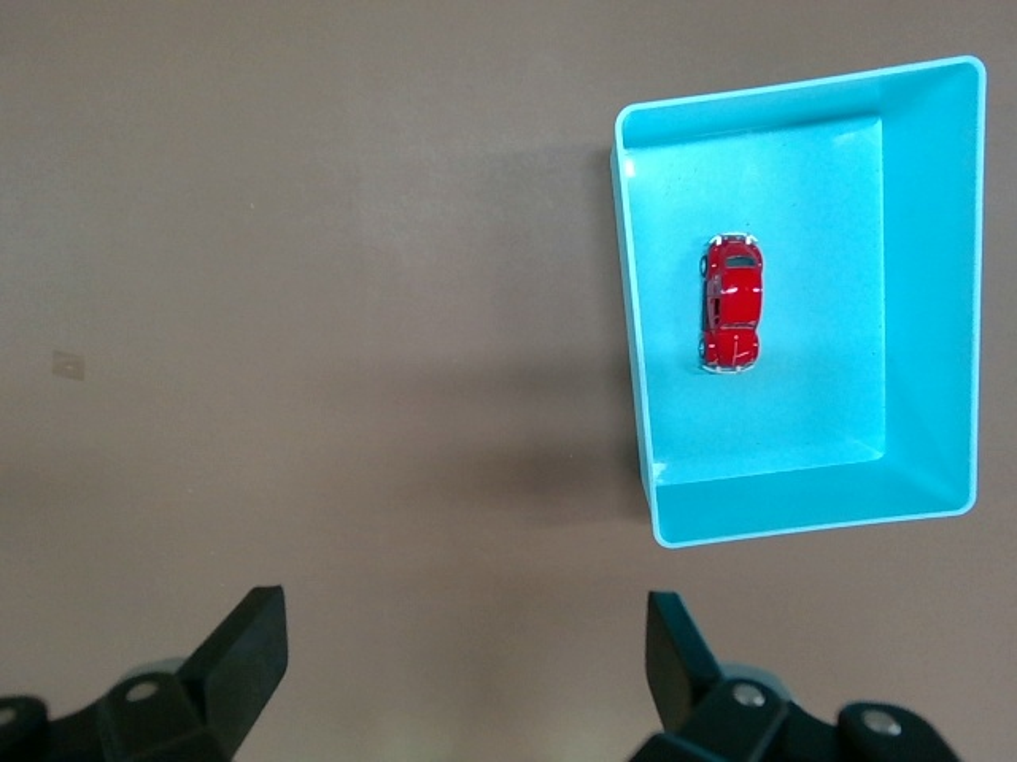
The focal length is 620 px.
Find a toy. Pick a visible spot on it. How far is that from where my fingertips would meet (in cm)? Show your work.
Where the fingertips would meet: at (471, 607), depth ≈ 16.4 cm
Toy: at (733, 261), depth ≈ 49.2 cm
Ahead = object depth - fingertip depth = 49.2 - 16.4 = 32.8 cm
Right of the fingertips ≈ 18.8 cm
Down from the fingertips ≈ -15.8 cm
Distance = sqrt(ahead^2 + right^2 + down^2) = sqrt(32.8^2 + 18.8^2 + (-15.8)^2) = 41.0 cm
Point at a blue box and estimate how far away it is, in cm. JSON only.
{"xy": [852, 170], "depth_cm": 50.4}
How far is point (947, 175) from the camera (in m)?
0.435
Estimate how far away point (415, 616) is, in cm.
59.5
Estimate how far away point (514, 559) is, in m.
0.580
